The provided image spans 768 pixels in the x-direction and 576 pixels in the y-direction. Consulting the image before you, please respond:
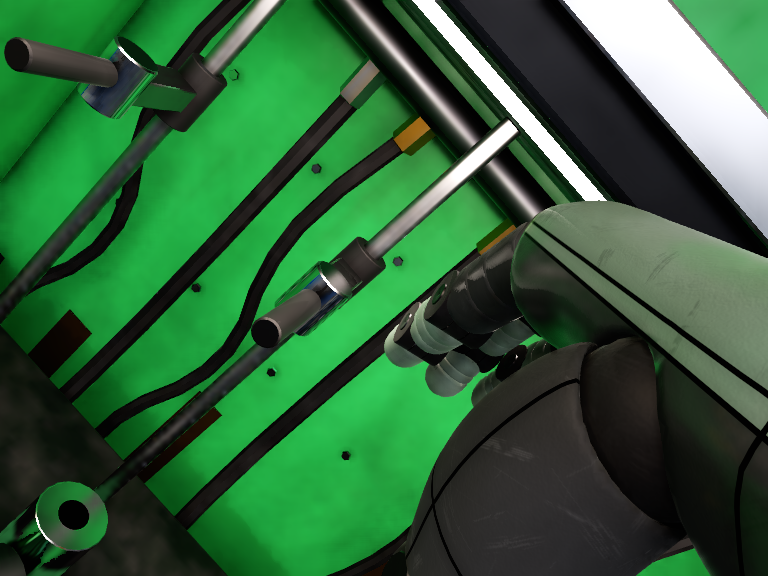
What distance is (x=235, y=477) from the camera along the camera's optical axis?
2.035ft

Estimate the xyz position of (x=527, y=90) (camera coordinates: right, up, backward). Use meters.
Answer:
(0.050, 0.069, -0.208)

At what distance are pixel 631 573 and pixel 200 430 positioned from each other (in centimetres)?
69.5

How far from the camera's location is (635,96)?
19.5 cm

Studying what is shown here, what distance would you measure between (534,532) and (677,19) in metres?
0.168

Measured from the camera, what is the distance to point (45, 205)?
0.700 metres

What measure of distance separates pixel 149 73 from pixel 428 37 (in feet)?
0.953

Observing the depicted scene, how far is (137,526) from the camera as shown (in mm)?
567

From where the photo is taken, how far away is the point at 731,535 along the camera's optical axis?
0.222ft

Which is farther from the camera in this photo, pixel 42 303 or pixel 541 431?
pixel 42 303

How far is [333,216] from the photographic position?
0.634m

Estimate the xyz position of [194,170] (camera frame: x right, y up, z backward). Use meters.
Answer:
(-0.209, 0.130, -0.654)

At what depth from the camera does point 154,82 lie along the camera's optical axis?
1.234ft

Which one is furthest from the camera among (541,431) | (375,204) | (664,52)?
(375,204)

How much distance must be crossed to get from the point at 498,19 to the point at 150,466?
0.713 m

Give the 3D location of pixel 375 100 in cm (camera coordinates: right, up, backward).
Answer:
(-0.9, 19.0, -60.0)

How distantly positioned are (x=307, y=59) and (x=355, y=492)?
0.486m

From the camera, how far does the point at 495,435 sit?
0.095m

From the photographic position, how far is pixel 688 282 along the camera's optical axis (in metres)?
0.088

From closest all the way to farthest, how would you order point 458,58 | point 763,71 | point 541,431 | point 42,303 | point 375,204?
point 541,431
point 763,71
point 458,58
point 375,204
point 42,303

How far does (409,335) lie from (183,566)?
1.583 ft

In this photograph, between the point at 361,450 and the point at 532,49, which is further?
the point at 361,450

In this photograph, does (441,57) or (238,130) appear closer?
(441,57)
